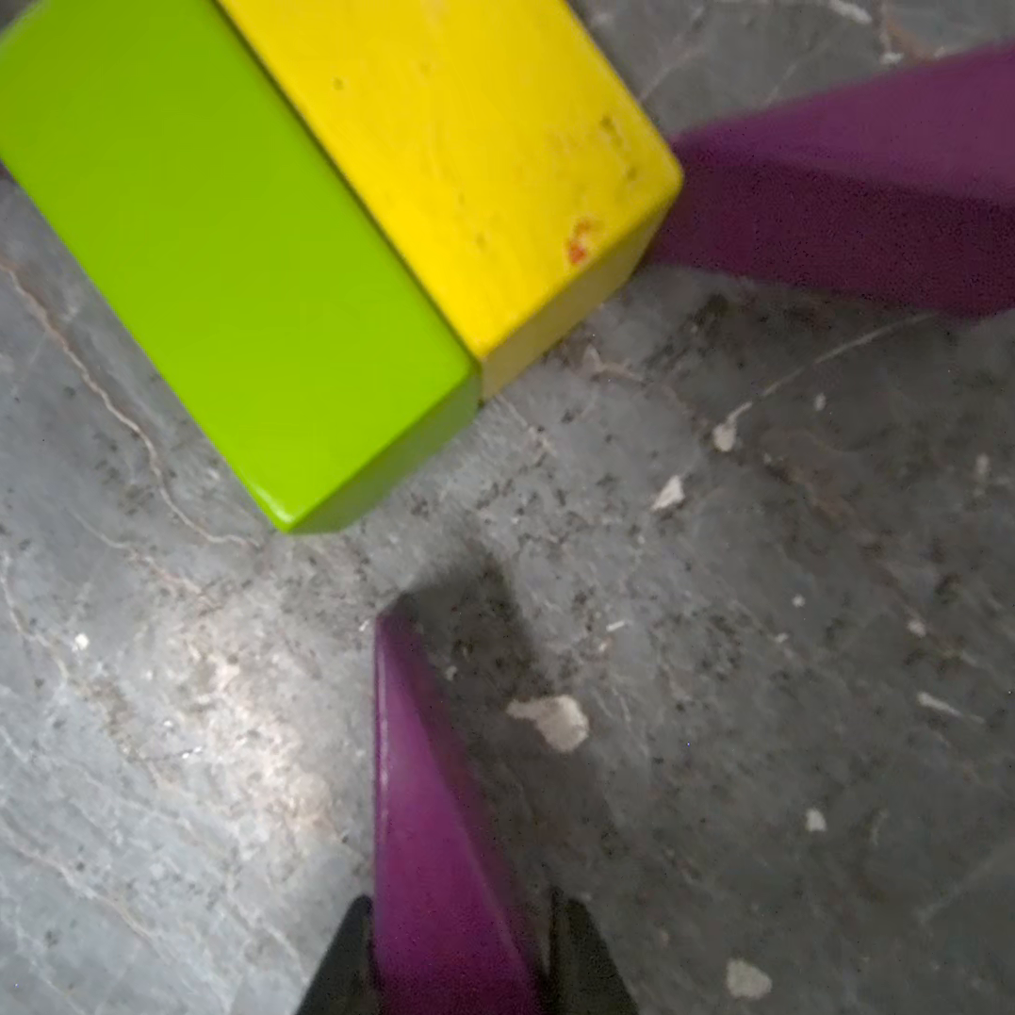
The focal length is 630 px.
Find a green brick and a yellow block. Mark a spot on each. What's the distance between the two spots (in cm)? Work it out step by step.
Green brick: at (124, 104), depth ≈ 7.0 cm
Yellow block: at (476, 120), depth ≈ 7.0 cm
Gap across the image ≈ 3.9 cm
Depth gap = 7.0 − 7.0 = 0.0 cm
Straight-line distance = √(gap across the image² + depth gap²) = √(3.9² + 0.0²) = 3.9 cm
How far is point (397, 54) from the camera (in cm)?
6.9
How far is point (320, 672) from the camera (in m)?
0.103
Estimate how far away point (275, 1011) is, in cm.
10.6
